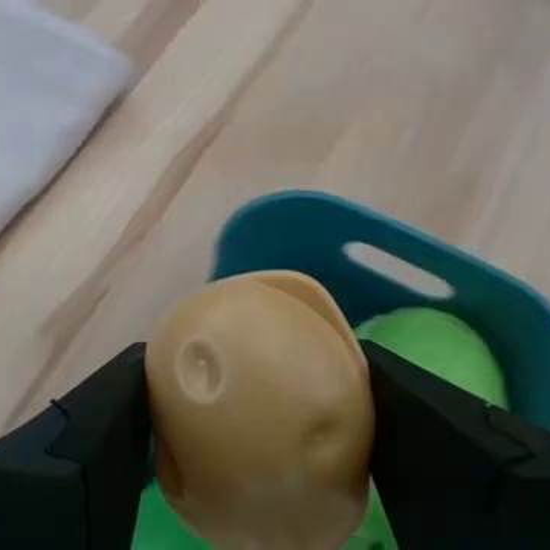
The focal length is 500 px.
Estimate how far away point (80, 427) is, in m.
0.07
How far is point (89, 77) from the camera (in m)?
0.21
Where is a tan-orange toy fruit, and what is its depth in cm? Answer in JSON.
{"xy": [257, 365], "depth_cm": 7.8}
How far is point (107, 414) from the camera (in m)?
0.07
